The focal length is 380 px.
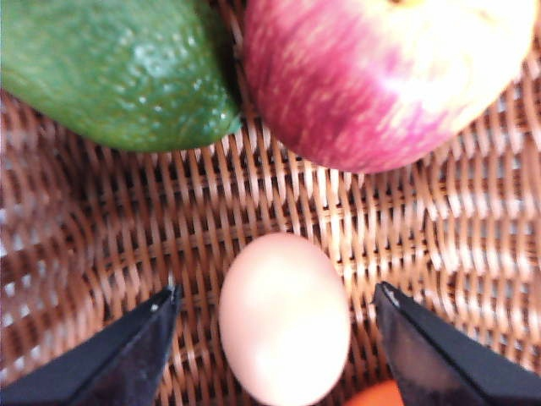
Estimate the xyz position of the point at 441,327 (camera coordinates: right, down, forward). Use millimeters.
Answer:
(39, 31, 94)

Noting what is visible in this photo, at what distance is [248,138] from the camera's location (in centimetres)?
14.5

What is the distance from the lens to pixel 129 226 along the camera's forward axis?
142mm

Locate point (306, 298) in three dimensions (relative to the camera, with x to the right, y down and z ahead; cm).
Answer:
(0.7, 2.9, 11.5)

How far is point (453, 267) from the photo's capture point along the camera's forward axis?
0.495 ft

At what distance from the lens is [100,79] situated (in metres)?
0.091

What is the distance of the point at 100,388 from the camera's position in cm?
7.7

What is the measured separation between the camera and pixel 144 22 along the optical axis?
0.089m

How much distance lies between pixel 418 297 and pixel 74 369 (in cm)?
13.0

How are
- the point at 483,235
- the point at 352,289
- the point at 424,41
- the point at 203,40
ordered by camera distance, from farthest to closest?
1. the point at 352,289
2. the point at 483,235
3. the point at 203,40
4. the point at 424,41

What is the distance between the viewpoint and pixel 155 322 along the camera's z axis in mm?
102

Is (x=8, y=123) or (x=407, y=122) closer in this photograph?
(x=407, y=122)

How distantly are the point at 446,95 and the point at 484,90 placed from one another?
12 mm

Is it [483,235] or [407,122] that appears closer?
[407,122]

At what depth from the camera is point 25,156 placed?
121 mm

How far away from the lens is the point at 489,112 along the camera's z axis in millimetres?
127

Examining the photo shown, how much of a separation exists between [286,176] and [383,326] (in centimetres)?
6.5

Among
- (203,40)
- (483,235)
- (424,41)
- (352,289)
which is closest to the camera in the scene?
(424,41)

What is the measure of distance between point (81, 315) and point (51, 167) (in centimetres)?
5.1

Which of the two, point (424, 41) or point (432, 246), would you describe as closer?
point (424, 41)

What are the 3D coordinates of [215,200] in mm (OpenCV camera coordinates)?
(-25, -1, 146)

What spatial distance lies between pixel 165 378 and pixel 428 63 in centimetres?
14.3

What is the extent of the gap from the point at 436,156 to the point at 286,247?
0.071 m
